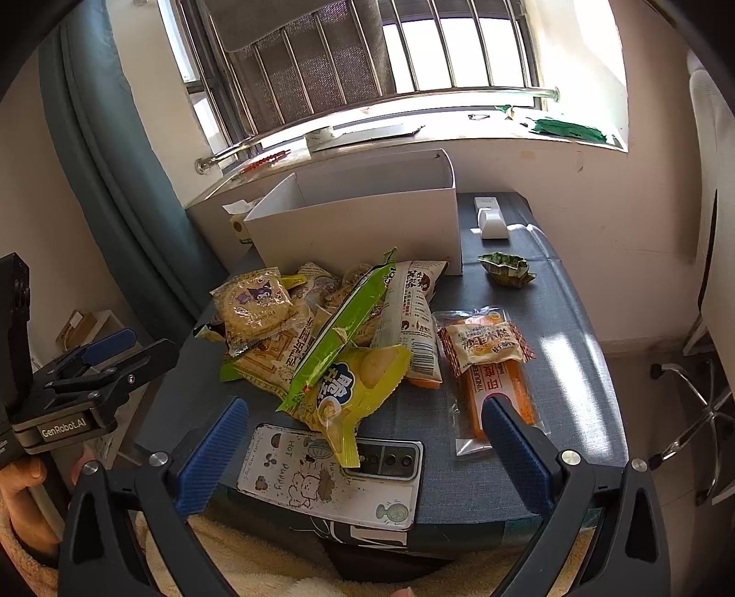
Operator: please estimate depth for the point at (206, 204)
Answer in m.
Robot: roughly 0.661 m
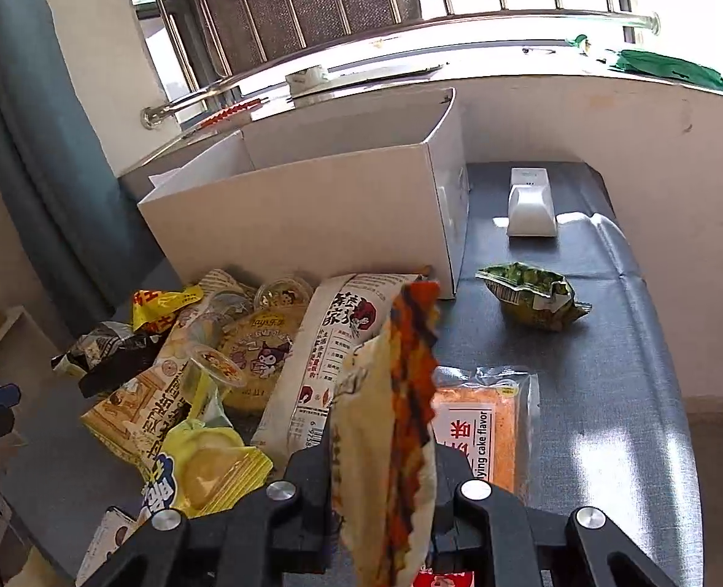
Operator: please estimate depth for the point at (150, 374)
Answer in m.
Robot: roughly 0.223 m
